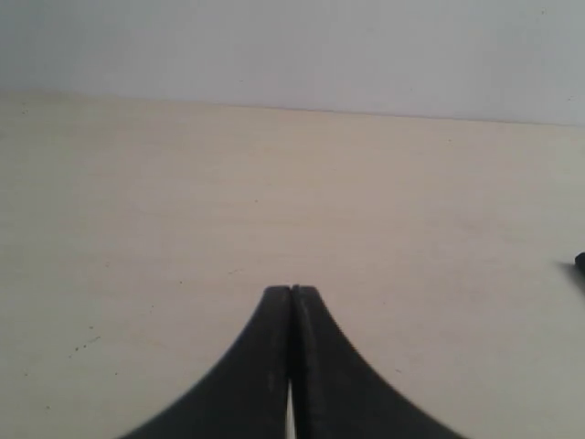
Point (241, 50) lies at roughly 62 centimetres from the camera.
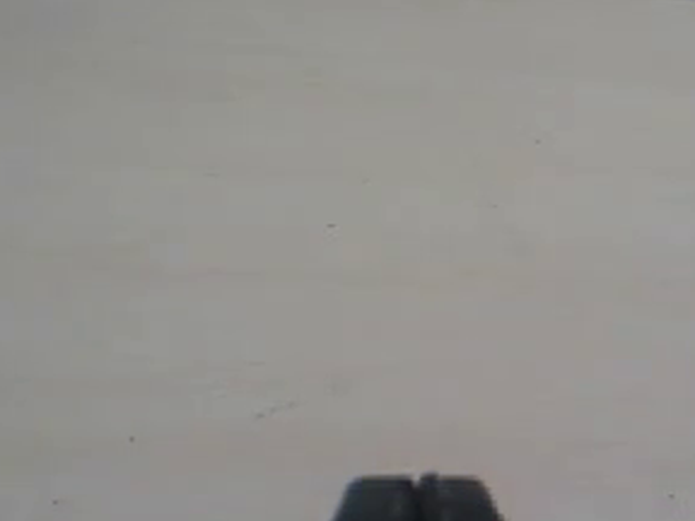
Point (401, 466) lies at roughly 36 centimetres from the camera.
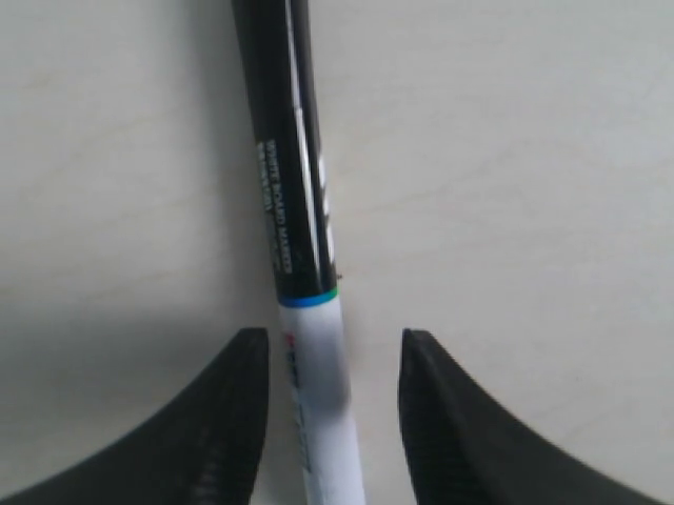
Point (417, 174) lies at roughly 12 centimetres from the camera.
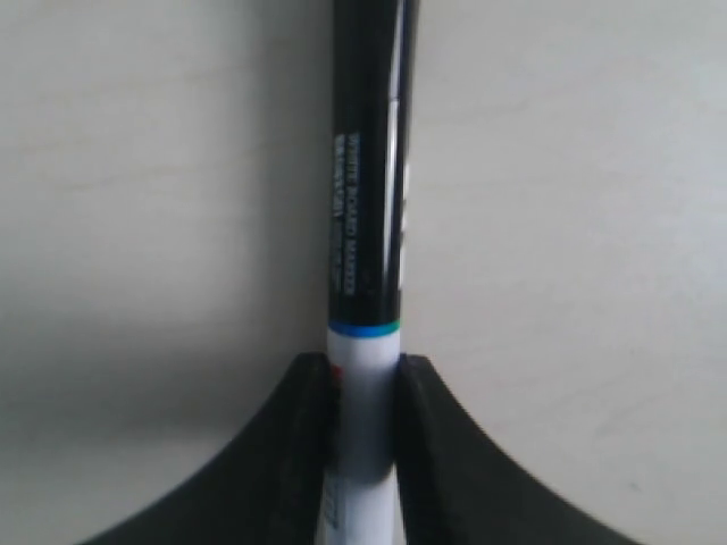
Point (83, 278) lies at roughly 11 centimetres from the camera.
